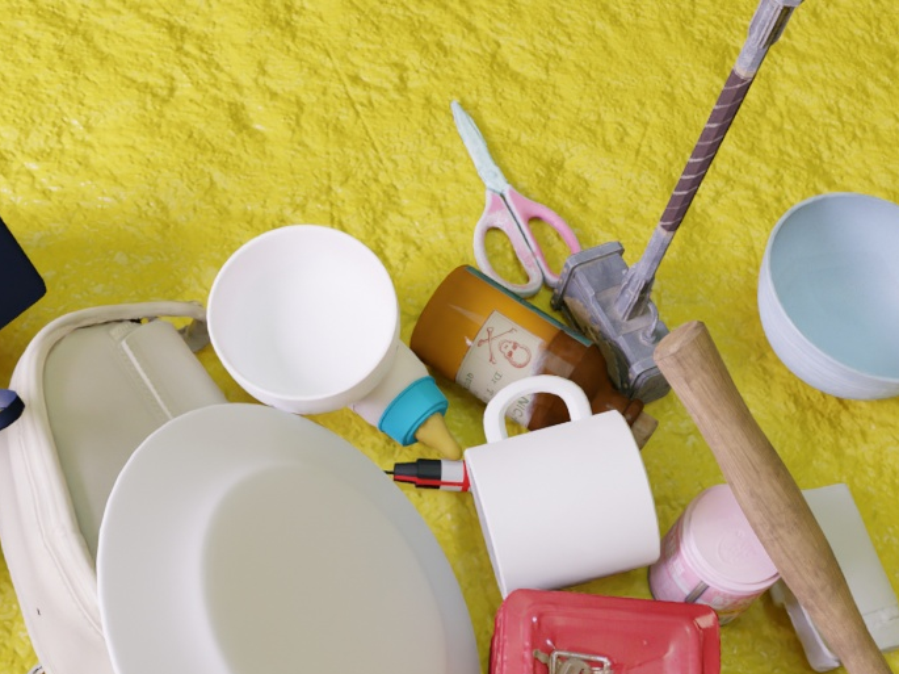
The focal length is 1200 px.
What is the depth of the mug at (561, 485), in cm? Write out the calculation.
Edges: (529, 376), (583, 583)
Actual size across the line of sight ≈ 12.2 cm
Size in the image = √((583 − 529)² + (583 − 376)²) = 214 px
Depth = focal length × actual size ÷ size in the image = 1200 × 12.2 ÷ 214 = 68.4 cm
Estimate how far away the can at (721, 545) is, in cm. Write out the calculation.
Edges: (653, 596), (745, 516)
Actual size across the line of sight ≈ 7.3 cm
Size in the image = √((745 − 653)² + (596 − 516)²) = 122 px
Depth = focal length × actual size ÷ size in the image = 1200 × 7.3 ÷ 122 = 71.8 cm
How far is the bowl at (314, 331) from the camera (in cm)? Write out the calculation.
Edges: (205, 320), (399, 320)
Actual size across the line of sight ≈ 11.0 cm
Size in the image = 399 − 205 = 194 px
Depth = focal length × actual size ÷ size in the image = 1200 × 11.0 ÷ 194 = 68.0 cm
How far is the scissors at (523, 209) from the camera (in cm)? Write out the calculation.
Edges: (451, 103), (581, 248)
Actual size across the line of sight ≈ 13.6 cm
Size in the image = √((581 − 451)² + (248 − 103)²) = 195 px
Depth = focal length × actual size ÷ size in the image = 1200 × 13.6 ÷ 195 = 83.7 cm
